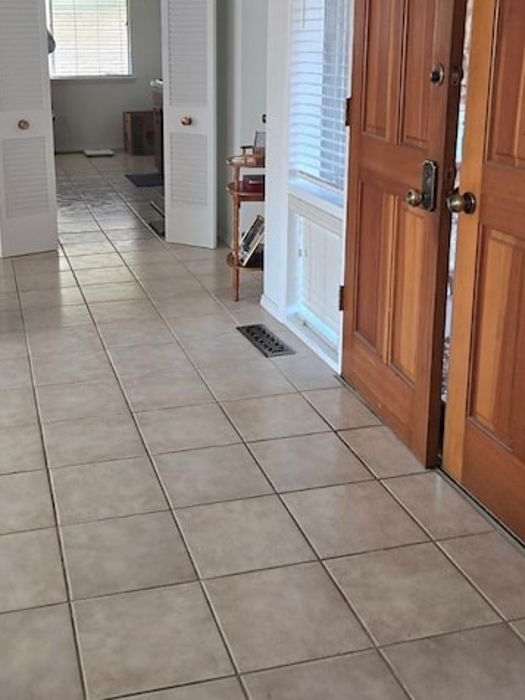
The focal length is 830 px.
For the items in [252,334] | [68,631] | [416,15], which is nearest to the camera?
[68,631]

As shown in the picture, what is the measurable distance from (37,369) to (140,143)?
6.61 metres

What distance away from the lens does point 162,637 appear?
2093 millimetres

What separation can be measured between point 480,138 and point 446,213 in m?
0.27

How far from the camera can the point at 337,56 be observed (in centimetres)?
340

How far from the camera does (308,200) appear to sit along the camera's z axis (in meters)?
3.77

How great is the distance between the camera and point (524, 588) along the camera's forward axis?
2319mm

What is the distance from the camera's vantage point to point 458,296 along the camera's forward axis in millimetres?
2628

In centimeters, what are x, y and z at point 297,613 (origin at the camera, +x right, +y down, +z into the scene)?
(8, 65, 219)

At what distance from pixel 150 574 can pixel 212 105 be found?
3613mm

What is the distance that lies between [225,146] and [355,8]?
8.44ft

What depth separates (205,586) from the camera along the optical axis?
2.28m

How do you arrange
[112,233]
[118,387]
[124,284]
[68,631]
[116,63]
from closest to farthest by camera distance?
[68,631] → [118,387] → [124,284] → [112,233] → [116,63]

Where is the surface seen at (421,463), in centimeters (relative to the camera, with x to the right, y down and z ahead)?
(52, 37, 290)

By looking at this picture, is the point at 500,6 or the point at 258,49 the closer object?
the point at 500,6

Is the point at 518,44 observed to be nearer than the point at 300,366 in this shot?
Yes

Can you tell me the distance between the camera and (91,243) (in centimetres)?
569

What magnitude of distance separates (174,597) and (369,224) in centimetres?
157

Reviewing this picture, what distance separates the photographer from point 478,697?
1973 mm

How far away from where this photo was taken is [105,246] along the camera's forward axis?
561cm

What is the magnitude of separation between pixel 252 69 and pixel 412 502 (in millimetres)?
3237

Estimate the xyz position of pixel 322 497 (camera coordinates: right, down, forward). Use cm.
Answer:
(18, 45, 270)

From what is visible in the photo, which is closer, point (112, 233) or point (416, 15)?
point (416, 15)
